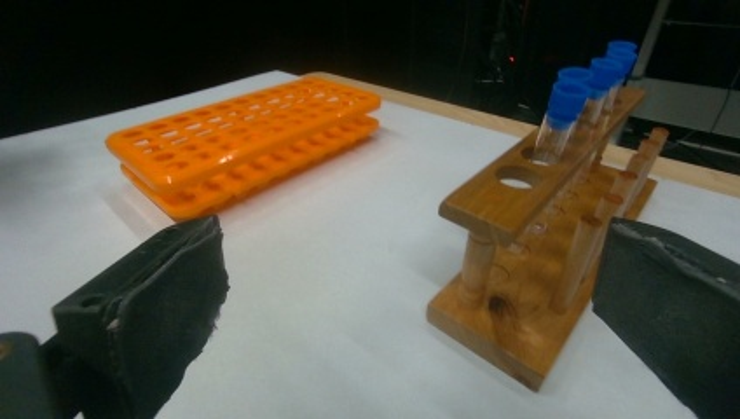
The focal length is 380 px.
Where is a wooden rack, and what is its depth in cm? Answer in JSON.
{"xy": [534, 210], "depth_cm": 16.9}
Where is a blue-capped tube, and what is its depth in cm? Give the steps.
Location: (569, 95)
Endpoints: (546, 162), (573, 83)
Apparent span = √((573 - 546)² + (162 - 83)²) = 83 px
True span ≈ 4.1 cm
Distance = focal length · true span / apparent span = 380 · 4.1 / 83 = 18.8 cm
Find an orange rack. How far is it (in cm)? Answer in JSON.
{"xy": [205, 156], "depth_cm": 30.8}
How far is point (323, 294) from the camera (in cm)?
24.1
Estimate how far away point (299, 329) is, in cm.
22.0
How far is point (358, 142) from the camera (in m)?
0.427
